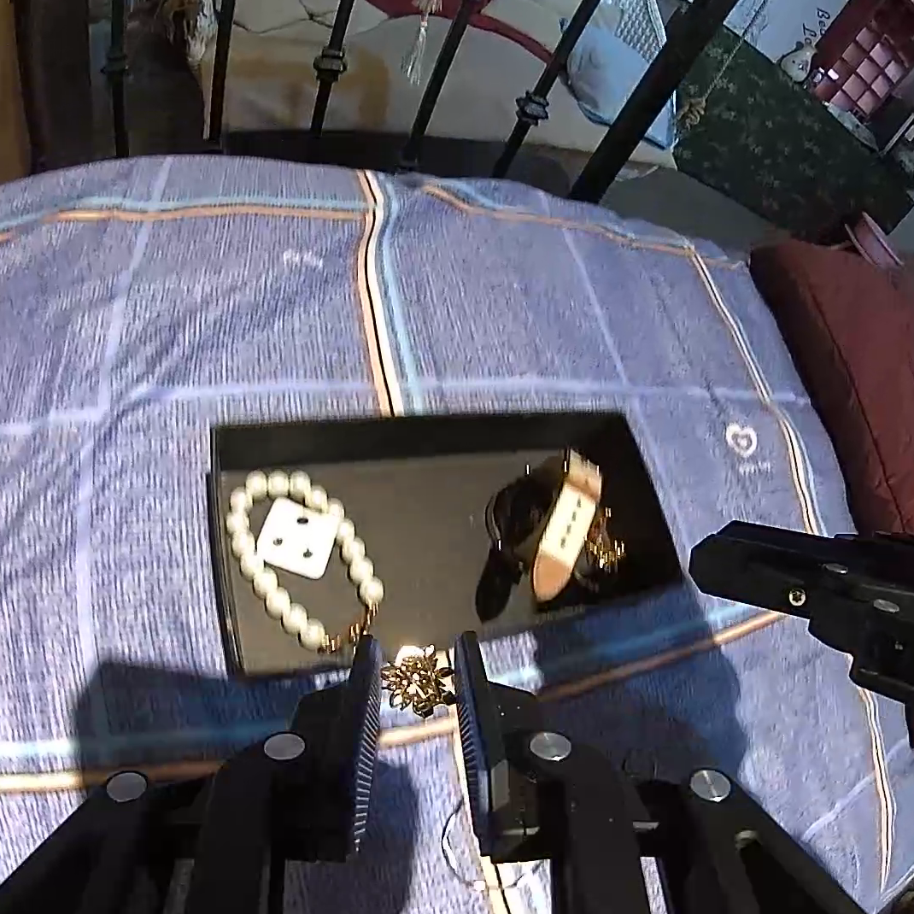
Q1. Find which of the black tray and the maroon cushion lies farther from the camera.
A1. It would be the maroon cushion.

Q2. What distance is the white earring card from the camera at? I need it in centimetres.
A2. Close to 21.2 cm.

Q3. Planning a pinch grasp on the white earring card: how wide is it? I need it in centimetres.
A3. Somewhere near 3.1 cm.

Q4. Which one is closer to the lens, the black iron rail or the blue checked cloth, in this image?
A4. Pretty sure it's the blue checked cloth.

